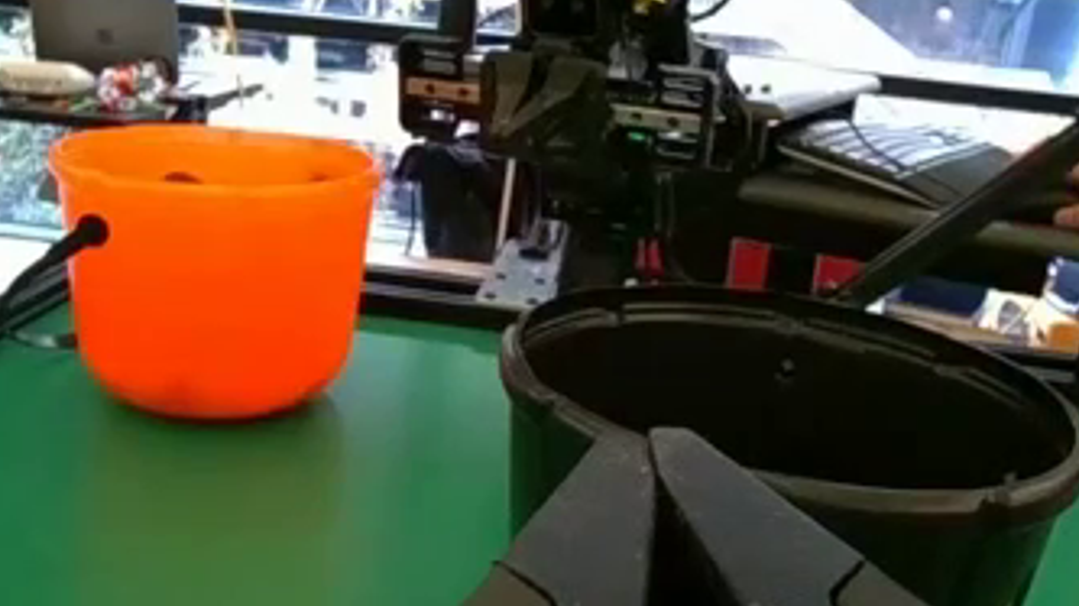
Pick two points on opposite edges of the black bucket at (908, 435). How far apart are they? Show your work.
Actual size ≈ 15.0 cm
Edge pixels: (505, 375), (1066, 506)
Size in the image = √((1066 − 505)² + (506 − 375)²) = 576 px
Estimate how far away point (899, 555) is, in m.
0.25
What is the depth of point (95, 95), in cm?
197.1
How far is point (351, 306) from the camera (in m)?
0.58
